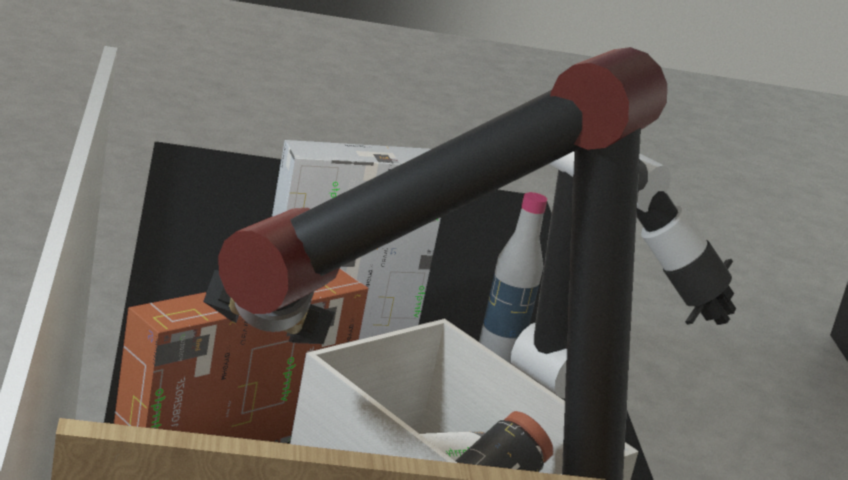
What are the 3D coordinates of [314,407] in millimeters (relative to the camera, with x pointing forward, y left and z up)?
(1702, 116, -177)

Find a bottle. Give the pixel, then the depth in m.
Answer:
(515,281), 2.076 m

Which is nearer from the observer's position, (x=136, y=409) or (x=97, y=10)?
(x=136, y=409)

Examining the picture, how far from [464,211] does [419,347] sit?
785 mm

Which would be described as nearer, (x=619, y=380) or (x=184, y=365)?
(x=619, y=380)

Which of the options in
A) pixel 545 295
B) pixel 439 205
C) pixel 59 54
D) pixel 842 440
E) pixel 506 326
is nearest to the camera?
pixel 439 205

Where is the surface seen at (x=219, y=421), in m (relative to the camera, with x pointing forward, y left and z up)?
(1.763, 0.224, -0.199)

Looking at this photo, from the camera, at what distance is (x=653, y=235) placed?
2074mm

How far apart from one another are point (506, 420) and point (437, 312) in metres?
0.596

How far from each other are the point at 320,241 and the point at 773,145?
15.733 feet

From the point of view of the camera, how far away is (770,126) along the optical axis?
6.050 m

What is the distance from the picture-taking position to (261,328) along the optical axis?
1.389m

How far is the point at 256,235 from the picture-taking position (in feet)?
4.095

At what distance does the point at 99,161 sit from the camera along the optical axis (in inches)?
96.83

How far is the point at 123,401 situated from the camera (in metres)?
1.720

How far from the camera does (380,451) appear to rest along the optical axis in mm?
1630

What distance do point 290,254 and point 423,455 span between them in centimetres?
40.1

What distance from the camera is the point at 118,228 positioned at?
421.1 cm
